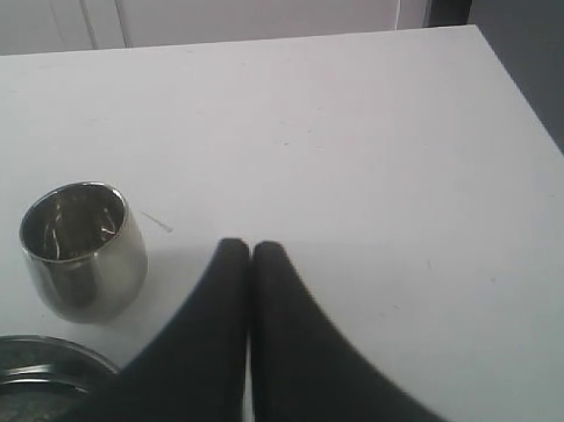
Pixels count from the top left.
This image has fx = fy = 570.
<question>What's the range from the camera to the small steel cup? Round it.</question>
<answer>0.41 m</answer>
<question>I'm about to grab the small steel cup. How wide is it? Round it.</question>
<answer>0.07 m</answer>
